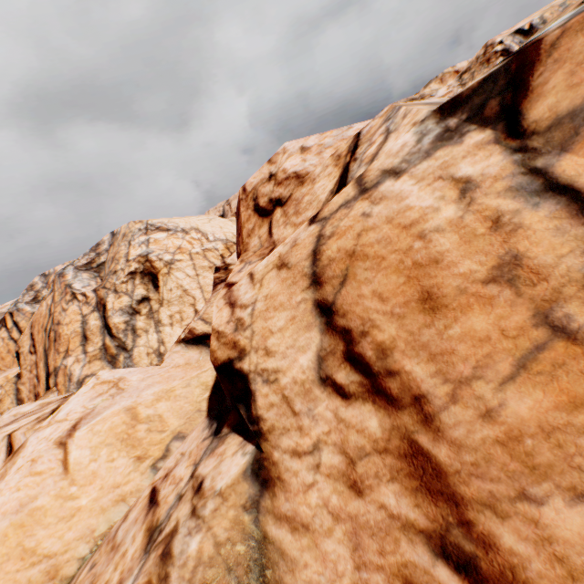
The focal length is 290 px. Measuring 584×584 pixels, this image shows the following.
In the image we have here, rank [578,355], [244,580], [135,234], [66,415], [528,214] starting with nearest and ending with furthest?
[578,355] < [528,214] < [244,580] < [66,415] < [135,234]

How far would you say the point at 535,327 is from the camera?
243cm

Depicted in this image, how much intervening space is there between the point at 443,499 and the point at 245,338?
9.99 ft

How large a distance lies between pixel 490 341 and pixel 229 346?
349 cm

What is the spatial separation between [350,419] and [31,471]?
6.99 meters

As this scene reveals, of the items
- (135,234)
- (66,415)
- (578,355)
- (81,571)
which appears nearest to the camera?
(578,355)

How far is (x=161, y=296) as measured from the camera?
62.2 feet

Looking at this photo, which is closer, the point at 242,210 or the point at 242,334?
the point at 242,334

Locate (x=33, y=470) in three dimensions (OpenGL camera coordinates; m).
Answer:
(-5.35, -3.69, -6.04)

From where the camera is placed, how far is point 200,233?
20.9 m

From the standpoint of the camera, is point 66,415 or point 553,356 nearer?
point 553,356

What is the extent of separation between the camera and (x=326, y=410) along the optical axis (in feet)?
11.6

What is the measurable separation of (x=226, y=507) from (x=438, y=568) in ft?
7.64

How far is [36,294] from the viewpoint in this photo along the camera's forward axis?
32.1 meters

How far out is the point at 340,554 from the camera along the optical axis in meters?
3.10

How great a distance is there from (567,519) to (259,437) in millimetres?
3053

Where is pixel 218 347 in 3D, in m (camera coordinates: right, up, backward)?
(-1.22, -0.92, -4.86)

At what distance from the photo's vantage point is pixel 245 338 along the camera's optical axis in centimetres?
453

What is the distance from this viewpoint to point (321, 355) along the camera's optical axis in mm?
3732

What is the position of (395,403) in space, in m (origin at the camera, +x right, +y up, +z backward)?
(1.10, -1.19, -3.11)

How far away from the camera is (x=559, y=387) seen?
227cm

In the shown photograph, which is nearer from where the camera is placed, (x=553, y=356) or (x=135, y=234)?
(x=553, y=356)

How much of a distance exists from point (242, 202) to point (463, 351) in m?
6.87
